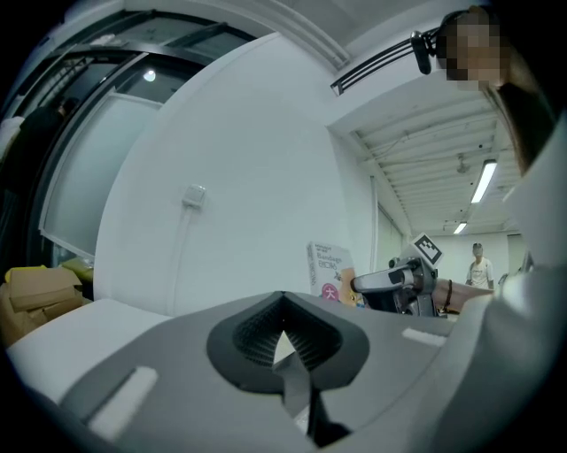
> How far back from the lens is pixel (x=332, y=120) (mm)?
1154mm.
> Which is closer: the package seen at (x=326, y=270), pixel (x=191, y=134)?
The package seen at (x=326, y=270).
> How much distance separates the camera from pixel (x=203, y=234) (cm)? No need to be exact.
54cm.
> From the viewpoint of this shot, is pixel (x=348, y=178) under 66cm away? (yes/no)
No.
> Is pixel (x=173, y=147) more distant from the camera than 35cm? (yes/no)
Yes.
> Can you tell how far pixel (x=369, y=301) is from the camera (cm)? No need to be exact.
19cm.
